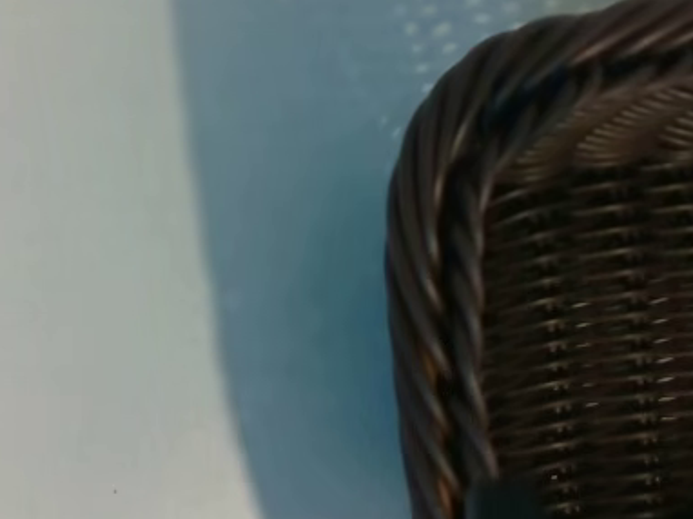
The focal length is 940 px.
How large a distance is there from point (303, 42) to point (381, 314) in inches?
2.67

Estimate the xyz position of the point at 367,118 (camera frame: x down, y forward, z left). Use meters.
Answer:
(-0.032, 0.214, -0.005)

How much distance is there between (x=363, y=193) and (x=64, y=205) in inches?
2.63

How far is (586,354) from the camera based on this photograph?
23.0 cm

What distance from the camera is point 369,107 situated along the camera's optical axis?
21.4cm

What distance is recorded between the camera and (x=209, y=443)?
227mm

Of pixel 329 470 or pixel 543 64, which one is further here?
pixel 329 470

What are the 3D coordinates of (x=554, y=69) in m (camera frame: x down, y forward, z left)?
(-0.035, 0.173, -0.039)

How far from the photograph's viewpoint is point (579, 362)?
0.754 ft

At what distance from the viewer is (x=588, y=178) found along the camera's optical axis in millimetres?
217

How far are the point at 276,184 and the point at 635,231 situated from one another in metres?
0.086

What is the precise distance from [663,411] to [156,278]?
0.427 ft

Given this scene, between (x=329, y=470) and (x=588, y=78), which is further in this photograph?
(x=329, y=470)

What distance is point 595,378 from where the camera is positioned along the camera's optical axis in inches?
9.13

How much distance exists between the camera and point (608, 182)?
0.218 m

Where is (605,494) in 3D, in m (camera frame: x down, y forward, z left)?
(0.060, 0.241, -0.066)

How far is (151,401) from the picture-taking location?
22.0cm

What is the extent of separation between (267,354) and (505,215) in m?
0.065

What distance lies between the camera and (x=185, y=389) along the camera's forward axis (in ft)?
0.727

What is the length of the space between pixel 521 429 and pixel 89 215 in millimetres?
114

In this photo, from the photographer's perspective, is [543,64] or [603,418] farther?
[603,418]
